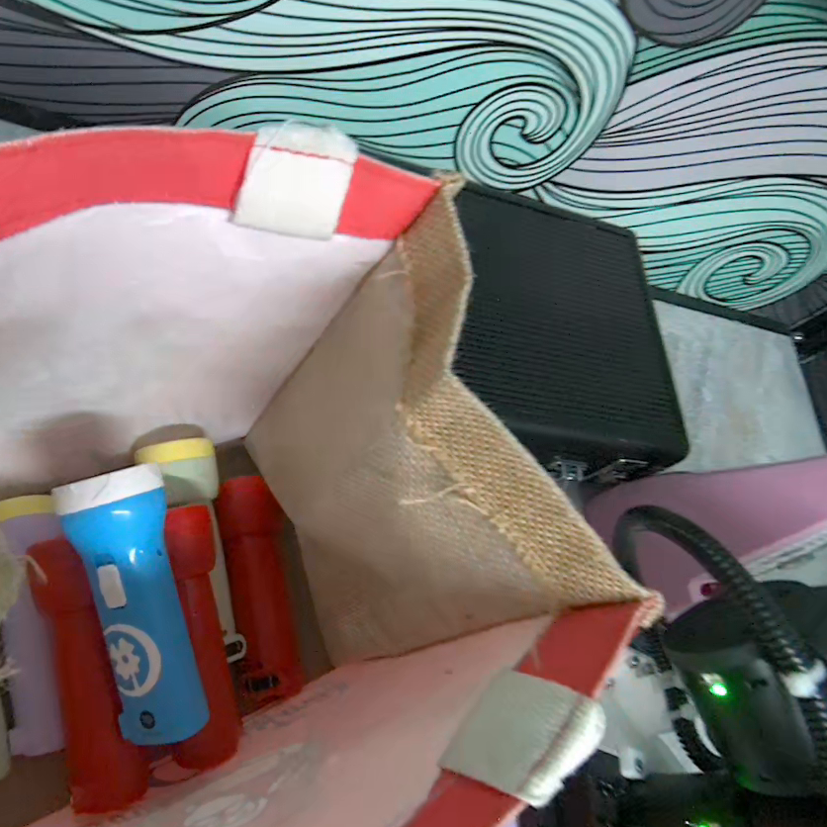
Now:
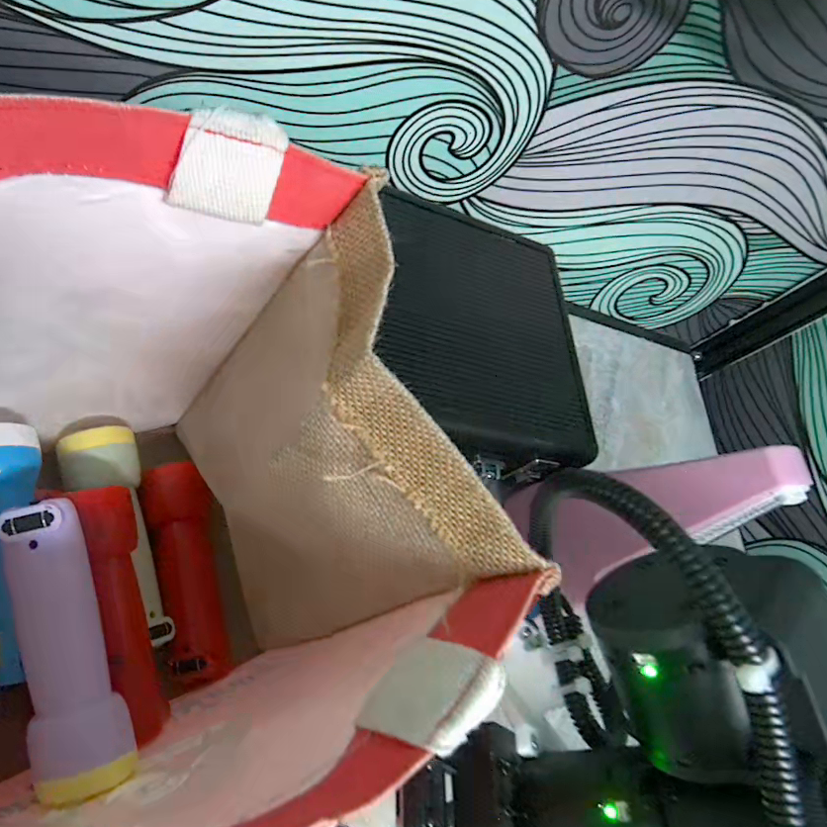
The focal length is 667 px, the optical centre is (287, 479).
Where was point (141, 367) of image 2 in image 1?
[209, 384]
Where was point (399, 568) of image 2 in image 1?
[482, 593]
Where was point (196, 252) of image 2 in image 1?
[262, 271]
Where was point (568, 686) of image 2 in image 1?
[676, 712]
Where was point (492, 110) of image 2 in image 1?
[567, 90]
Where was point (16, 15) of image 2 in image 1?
[80, 34]
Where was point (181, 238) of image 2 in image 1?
[247, 258]
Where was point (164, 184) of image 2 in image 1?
[230, 205]
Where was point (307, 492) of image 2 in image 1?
[382, 513]
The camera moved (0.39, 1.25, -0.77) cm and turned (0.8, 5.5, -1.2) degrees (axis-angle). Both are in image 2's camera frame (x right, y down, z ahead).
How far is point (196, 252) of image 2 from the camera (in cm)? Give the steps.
In image 1: (262, 271)
Lens distortion: small, but non-square pixels can throw off triangulation
Depth by eye ~ 27.9 cm
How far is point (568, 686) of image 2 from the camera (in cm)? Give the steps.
In image 1: (676, 712)
Lens distortion: small, but non-square pixels can throw off triangulation
Depth by eye ~ 31.5 cm
